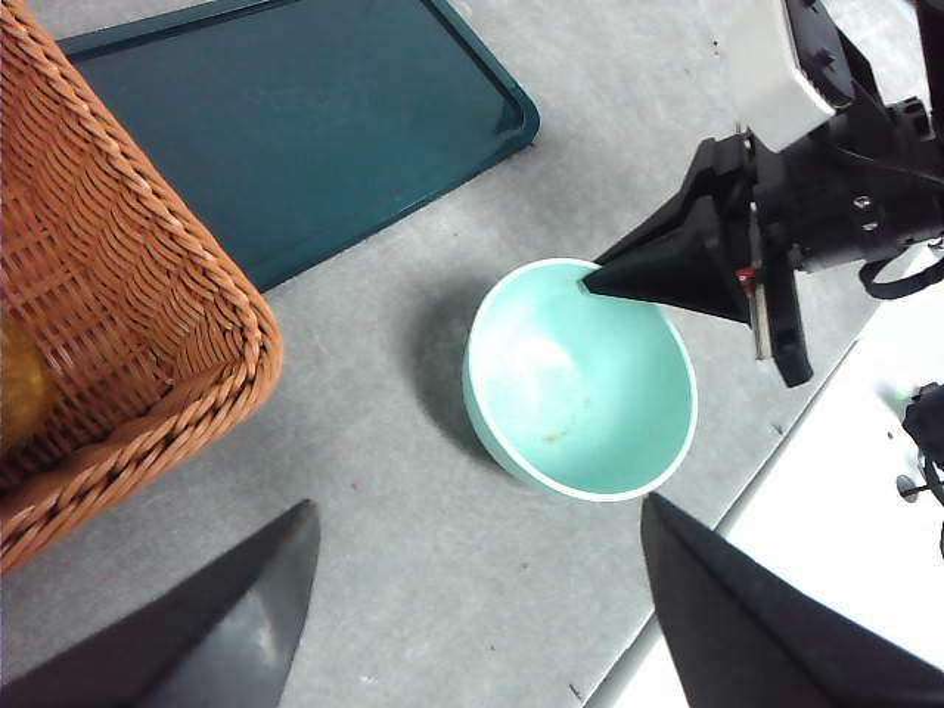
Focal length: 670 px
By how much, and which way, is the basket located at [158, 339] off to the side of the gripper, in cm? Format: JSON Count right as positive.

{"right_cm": -14.0}

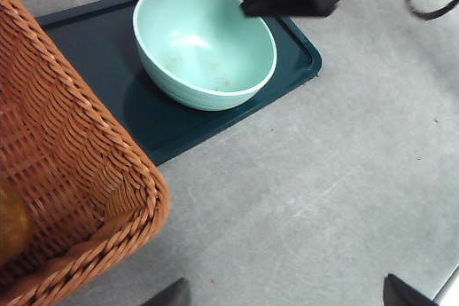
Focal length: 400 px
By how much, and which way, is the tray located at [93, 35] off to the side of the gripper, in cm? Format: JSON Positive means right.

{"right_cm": -17.5}

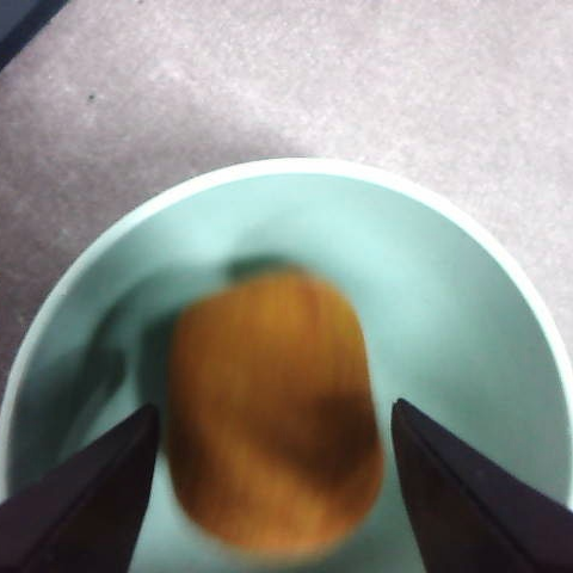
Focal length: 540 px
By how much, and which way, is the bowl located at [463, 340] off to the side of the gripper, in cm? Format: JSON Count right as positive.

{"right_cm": 4.8}

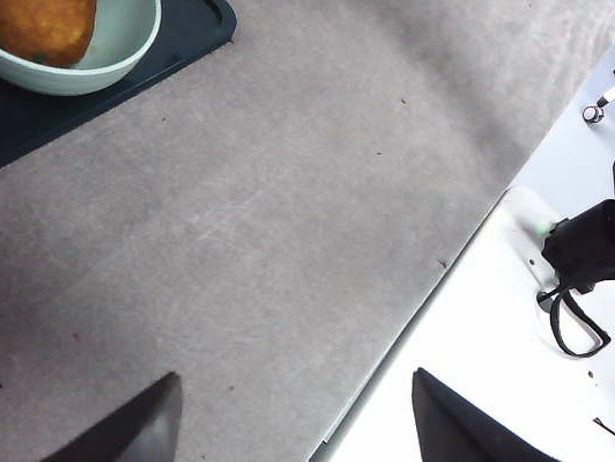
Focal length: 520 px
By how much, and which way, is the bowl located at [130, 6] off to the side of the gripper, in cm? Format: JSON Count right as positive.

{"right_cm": -11.1}

